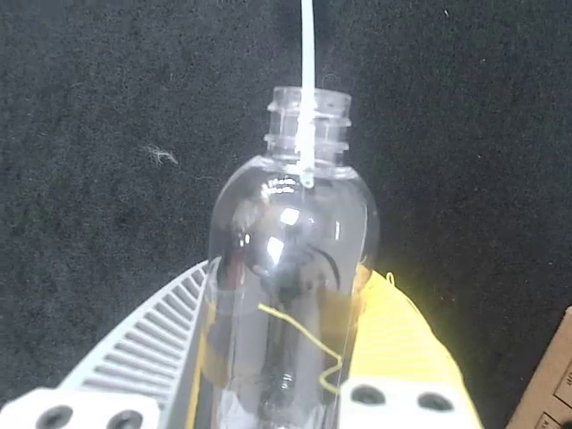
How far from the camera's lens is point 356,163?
0.18 m

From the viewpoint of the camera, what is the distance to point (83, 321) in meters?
0.18

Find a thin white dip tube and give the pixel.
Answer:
(307,80)

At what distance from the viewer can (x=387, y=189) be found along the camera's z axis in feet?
0.59

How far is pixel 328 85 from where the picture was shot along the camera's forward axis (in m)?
0.17

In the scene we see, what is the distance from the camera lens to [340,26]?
0.17m

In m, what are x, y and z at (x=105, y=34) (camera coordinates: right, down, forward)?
(-0.070, -0.073, 0.169)

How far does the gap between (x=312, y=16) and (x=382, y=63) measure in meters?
0.04

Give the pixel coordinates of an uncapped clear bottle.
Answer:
(290, 295)

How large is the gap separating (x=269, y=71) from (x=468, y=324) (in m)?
0.14

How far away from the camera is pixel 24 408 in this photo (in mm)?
68

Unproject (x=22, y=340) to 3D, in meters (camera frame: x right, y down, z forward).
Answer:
(-0.111, 0.057, 0.178)

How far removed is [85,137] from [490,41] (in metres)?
0.18

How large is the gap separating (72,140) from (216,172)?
62 millimetres

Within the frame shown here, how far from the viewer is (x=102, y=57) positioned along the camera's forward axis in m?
0.17

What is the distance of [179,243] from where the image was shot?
17.5 cm
